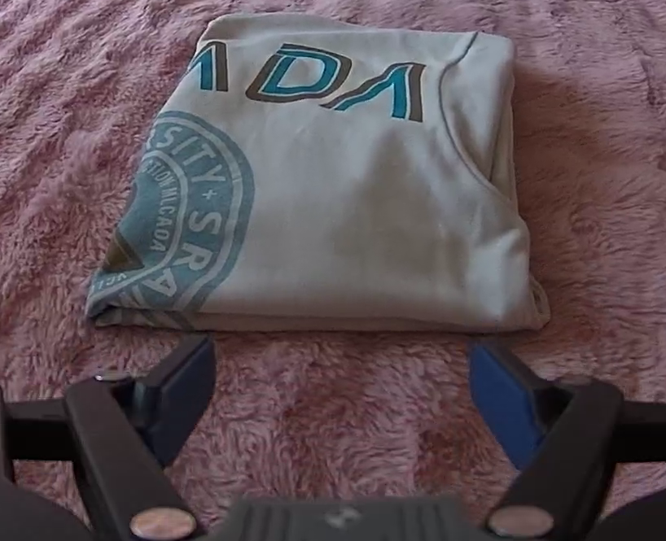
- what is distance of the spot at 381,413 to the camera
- 11.1 in
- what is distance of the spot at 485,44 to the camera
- 16.7 in
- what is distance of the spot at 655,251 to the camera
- 12.7 in
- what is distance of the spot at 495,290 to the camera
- 11.7 in
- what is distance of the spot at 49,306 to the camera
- 13.3 in
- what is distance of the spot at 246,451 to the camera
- 10.8 in
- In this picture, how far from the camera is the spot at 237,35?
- 19.3 in
